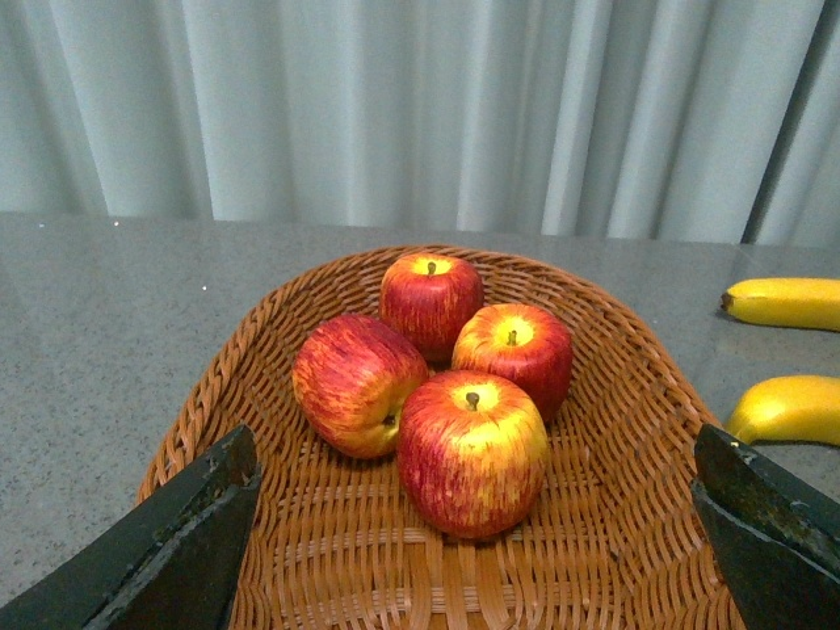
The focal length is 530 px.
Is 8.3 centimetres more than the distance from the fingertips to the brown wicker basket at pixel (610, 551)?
no
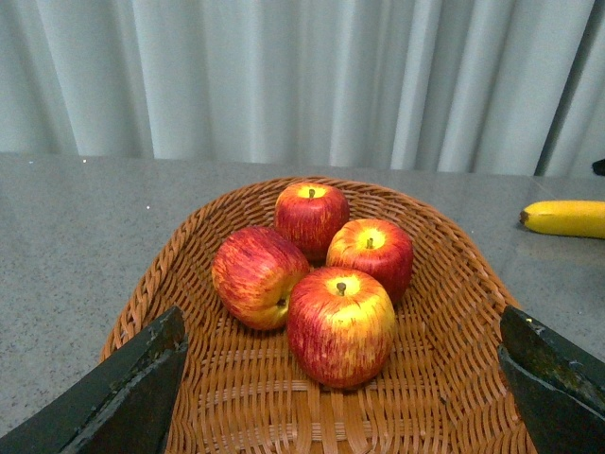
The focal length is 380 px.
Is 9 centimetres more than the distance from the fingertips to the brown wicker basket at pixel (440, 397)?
no
